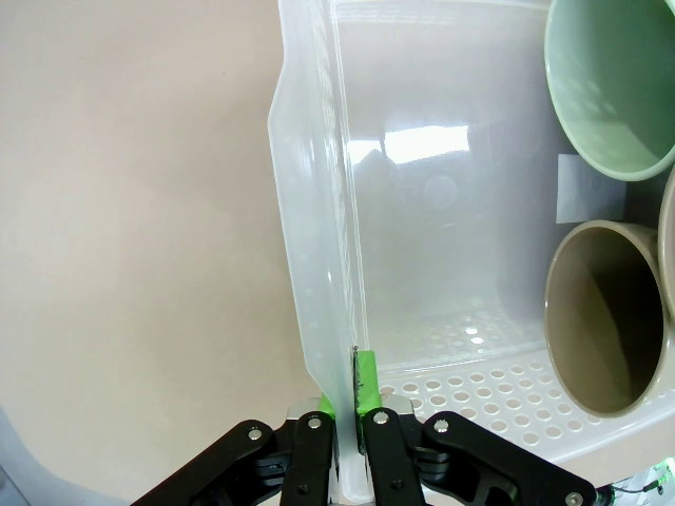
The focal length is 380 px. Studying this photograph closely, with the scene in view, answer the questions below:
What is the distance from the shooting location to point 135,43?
0.551ft

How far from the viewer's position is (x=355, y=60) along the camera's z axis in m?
0.165

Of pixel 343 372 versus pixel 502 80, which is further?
pixel 502 80

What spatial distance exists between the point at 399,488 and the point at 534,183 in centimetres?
16.5

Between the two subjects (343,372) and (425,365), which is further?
(425,365)

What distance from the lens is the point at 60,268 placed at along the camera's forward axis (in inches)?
8.86

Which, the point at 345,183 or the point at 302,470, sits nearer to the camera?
the point at 302,470

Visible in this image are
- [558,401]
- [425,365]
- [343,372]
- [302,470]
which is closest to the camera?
[302,470]

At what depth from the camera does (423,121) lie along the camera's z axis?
0.569 ft

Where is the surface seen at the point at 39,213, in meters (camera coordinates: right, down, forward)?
(-0.211, -0.032, 0.211)

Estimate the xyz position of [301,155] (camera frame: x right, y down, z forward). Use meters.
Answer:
(-0.009, -0.024, 0.087)

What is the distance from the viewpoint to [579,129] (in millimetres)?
147

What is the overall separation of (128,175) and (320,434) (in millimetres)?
184

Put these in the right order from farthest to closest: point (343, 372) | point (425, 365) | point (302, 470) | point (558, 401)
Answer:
point (425, 365), point (558, 401), point (343, 372), point (302, 470)

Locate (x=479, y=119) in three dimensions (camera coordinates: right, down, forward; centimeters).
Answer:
(7.0, -6.8, 17.1)

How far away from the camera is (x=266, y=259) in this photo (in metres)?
0.208

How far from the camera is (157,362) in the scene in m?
0.242

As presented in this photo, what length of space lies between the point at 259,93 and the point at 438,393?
177 millimetres

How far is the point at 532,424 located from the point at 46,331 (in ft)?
1.134

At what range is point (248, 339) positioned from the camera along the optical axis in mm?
227

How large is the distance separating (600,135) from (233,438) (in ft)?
0.627

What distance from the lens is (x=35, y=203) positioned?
20.9 centimetres

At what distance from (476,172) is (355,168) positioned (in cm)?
6.1
